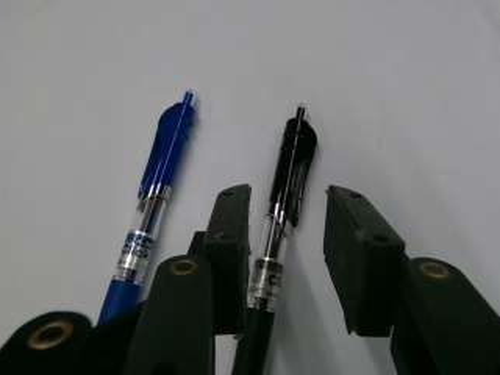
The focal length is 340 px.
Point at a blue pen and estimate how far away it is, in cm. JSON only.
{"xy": [175, 122], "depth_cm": 16.1}
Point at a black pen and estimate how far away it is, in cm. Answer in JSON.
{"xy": [299, 138], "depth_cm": 15.5}
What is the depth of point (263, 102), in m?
0.175
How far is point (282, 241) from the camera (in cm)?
14.0
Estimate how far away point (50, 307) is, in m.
0.139
